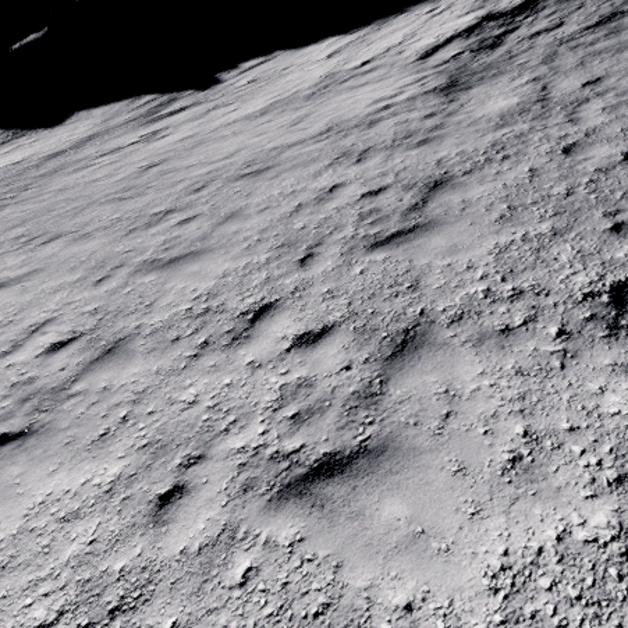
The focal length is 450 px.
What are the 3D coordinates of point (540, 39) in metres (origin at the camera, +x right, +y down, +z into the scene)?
(6.79, -8.11, 13.92)

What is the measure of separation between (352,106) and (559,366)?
1235 cm

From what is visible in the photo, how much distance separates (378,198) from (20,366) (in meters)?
6.36

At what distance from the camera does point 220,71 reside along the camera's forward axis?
91.2ft

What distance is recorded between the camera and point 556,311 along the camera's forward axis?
4593 mm

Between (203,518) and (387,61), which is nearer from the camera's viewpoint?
(203,518)

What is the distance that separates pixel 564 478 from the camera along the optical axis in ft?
10.1

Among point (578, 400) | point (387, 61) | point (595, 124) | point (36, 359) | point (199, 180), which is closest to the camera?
point (578, 400)

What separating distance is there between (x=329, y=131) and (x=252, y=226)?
5.42 m

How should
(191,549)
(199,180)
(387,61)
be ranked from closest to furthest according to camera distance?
(191,549) < (199,180) < (387,61)

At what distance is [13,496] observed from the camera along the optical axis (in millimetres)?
4390

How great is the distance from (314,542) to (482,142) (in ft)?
27.3

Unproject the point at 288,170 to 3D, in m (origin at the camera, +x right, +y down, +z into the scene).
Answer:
(-0.57, -3.34, 10.83)

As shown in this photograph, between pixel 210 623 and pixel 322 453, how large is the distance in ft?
4.96

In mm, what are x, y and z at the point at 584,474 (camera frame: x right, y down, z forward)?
(1940, 1152, 3076)

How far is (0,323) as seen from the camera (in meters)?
8.07

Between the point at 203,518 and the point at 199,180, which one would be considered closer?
the point at 203,518

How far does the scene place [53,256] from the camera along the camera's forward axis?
33.9 ft

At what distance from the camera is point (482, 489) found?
3178mm

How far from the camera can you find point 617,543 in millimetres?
2639

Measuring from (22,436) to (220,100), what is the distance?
65.4 feet

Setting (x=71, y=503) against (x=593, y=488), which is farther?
(x=71, y=503)

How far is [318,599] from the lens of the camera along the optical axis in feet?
9.22
